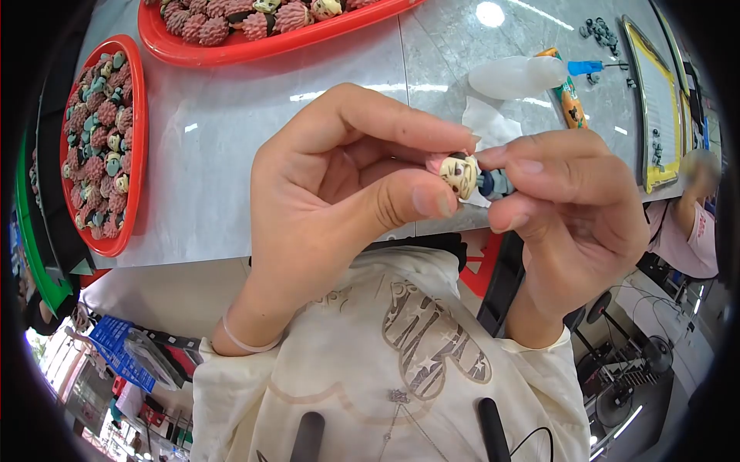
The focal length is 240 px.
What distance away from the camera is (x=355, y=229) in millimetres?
81

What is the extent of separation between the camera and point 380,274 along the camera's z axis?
0.250 m

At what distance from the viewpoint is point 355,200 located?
0.280 feet

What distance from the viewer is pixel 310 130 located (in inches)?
2.74

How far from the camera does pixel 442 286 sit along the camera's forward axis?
28.9 centimetres

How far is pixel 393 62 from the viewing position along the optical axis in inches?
4.35

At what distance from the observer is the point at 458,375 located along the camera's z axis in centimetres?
15.7

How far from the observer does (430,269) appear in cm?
30.4
